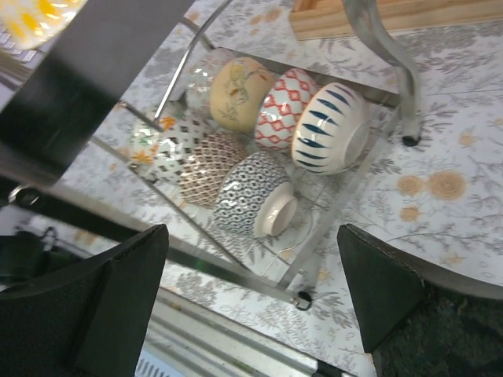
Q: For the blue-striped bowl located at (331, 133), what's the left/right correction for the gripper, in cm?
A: Right 8.1 cm
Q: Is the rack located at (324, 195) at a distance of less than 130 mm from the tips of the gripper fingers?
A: No
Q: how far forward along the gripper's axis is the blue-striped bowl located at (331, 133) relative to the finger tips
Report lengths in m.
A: About 0.174 m
